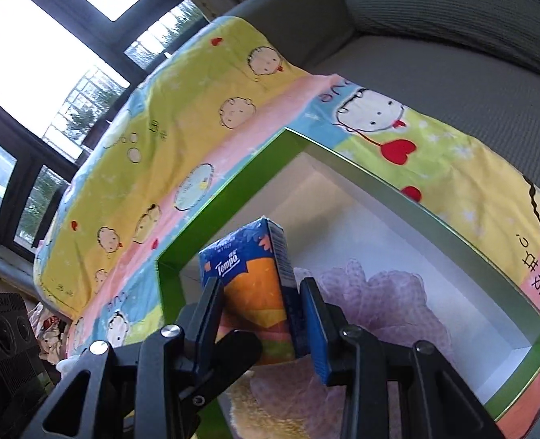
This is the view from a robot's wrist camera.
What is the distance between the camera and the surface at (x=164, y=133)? ~18in
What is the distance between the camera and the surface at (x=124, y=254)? ~18in
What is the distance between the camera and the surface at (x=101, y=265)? ~21in
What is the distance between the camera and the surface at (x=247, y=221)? ~11in
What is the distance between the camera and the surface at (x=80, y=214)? ~19in
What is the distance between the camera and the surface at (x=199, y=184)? ~16in
